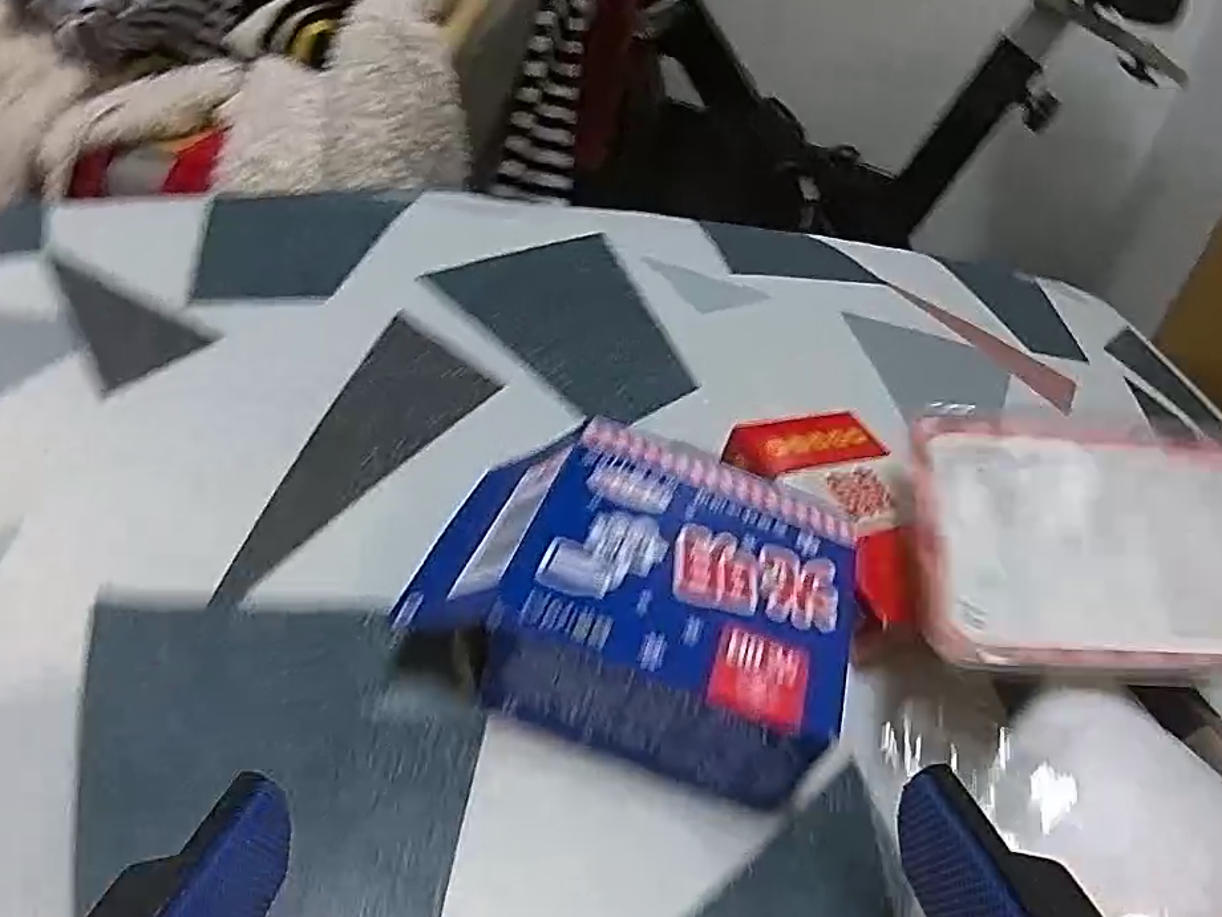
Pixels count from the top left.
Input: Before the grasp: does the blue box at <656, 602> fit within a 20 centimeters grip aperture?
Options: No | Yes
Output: Yes
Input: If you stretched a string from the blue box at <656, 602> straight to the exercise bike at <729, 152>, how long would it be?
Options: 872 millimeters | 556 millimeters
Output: 872 millimeters
